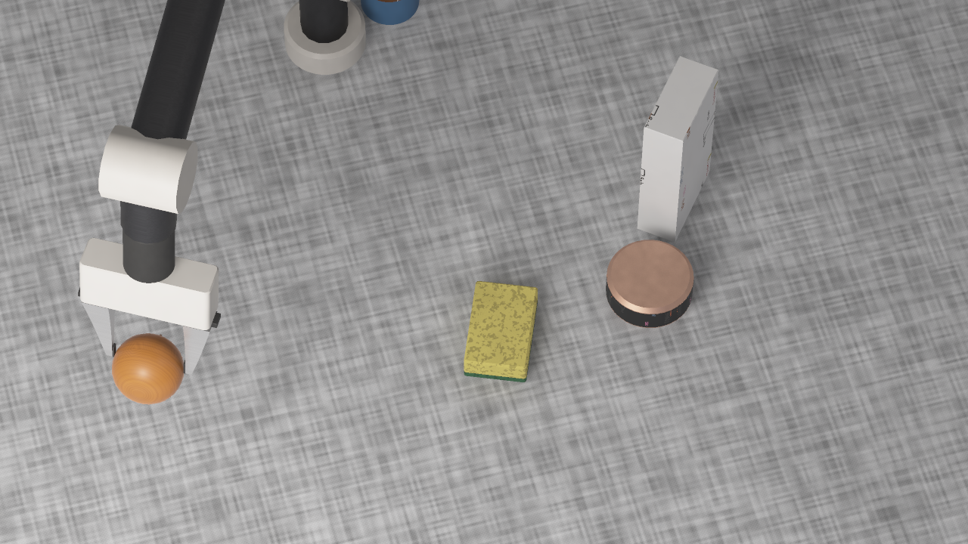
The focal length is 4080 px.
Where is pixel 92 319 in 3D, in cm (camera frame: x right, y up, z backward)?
(-34.7, -4.2, -361.9)

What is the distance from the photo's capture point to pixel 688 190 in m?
4.005

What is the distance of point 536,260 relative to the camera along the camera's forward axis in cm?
402.5

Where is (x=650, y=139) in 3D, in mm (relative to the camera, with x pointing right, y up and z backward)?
(159, 127, -3903)

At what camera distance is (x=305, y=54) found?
411.5 centimetres

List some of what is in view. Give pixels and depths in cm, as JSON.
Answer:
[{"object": "can", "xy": [649, 283], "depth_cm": 397.0}]

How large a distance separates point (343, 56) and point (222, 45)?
132mm

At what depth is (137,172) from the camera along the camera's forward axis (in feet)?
11.224

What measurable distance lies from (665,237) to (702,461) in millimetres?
253

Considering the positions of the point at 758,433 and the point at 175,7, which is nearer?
the point at 175,7

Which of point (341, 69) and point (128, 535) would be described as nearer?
point (128, 535)

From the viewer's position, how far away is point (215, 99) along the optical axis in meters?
4.124

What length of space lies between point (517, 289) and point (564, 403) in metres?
0.124

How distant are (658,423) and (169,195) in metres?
0.697

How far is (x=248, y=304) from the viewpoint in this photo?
399.7 cm

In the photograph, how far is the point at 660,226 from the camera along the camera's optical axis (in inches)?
158.35

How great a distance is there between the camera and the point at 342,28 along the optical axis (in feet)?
13.493

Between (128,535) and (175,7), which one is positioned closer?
(175,7)
